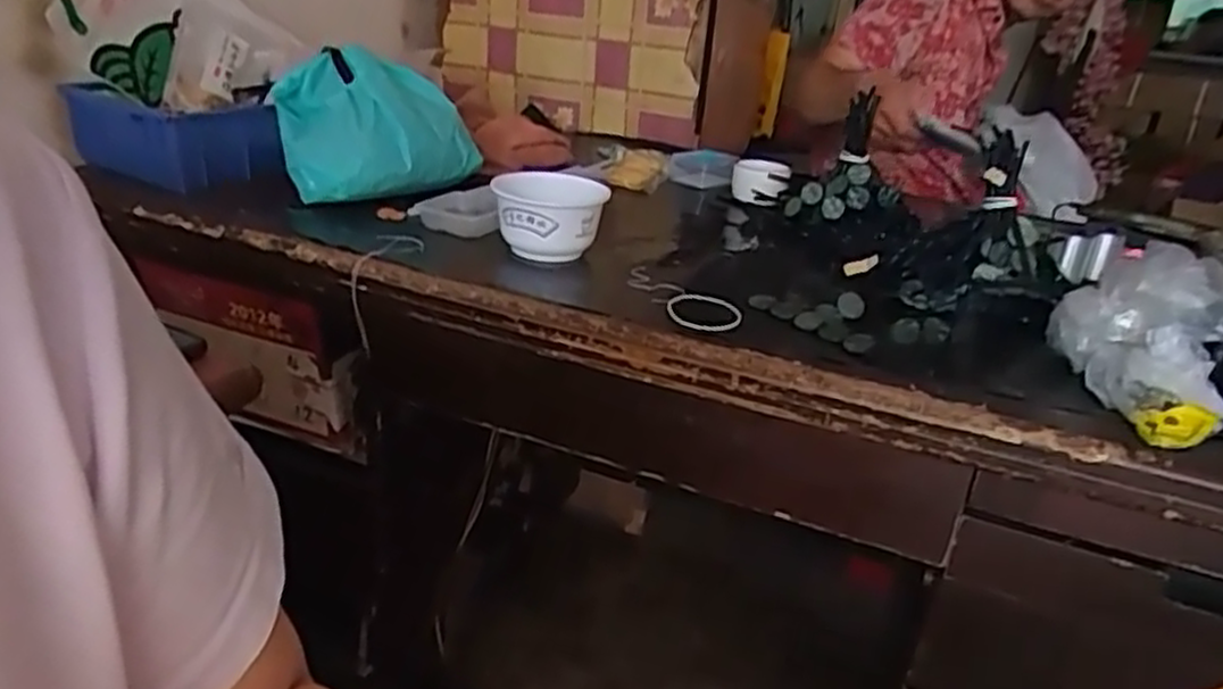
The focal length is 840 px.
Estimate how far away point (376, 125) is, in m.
0.878
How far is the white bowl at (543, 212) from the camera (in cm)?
83.9
